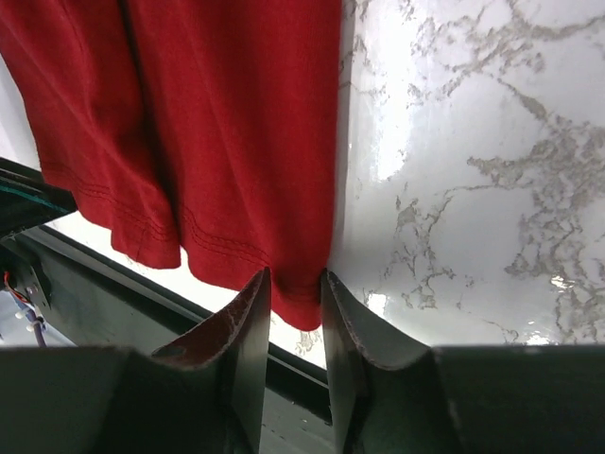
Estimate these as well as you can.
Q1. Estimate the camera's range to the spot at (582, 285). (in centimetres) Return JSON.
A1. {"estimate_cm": 9.9}

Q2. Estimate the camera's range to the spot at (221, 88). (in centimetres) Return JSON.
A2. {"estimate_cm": 12.5}

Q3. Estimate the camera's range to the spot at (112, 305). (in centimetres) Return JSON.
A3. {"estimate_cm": 29.8}

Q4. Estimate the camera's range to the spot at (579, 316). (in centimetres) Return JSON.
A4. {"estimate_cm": 10.3}

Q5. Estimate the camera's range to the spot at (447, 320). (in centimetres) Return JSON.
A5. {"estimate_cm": 12.8}

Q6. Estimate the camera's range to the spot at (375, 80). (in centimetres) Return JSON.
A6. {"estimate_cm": 10.9}

